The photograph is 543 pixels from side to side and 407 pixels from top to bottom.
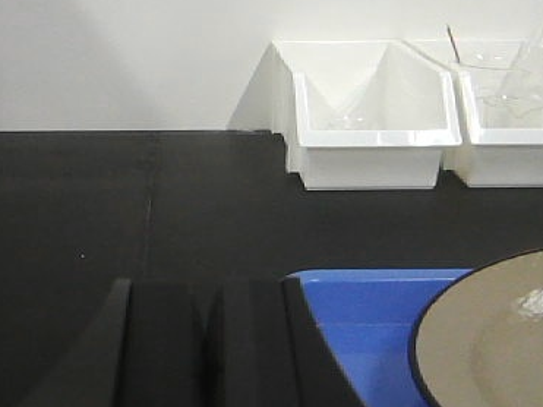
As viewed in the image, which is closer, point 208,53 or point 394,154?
point 394,154

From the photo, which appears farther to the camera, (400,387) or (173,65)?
(173,65)

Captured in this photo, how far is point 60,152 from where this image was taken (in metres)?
0.774

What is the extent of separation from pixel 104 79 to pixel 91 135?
68 mm

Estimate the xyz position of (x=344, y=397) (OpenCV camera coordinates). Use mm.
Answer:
(8, 22, 87)

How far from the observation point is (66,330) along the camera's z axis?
468 mm

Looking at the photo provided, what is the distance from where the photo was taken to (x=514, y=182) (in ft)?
2.433

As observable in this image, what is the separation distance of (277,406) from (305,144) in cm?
58.9

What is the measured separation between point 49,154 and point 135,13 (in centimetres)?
19.0

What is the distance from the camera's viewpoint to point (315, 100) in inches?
34.40

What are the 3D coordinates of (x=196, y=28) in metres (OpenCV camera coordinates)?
(-0.087, -0.204, 0.827)

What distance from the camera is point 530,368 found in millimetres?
413

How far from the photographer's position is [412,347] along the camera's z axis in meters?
0.417

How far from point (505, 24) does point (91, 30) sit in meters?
0.498

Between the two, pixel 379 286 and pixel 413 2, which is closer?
pixel 379 286

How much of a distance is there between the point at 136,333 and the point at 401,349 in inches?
15.36

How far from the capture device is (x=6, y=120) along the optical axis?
829mm

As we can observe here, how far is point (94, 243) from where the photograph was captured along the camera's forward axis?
1.913 feet

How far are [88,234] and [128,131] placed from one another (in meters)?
0.279

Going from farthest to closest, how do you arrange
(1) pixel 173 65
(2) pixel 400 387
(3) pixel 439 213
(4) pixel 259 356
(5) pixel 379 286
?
(1) pixel 173 65
(3) pixel 439 213
(5) pixel 379 286
(2) pixel 400 387
(4) pixel 259 356

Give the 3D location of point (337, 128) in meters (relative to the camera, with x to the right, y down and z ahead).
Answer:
(0.077, -0.089, 0.857)

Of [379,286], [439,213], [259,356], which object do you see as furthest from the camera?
[439,213]

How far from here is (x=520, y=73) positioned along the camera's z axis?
86.5 centimetres
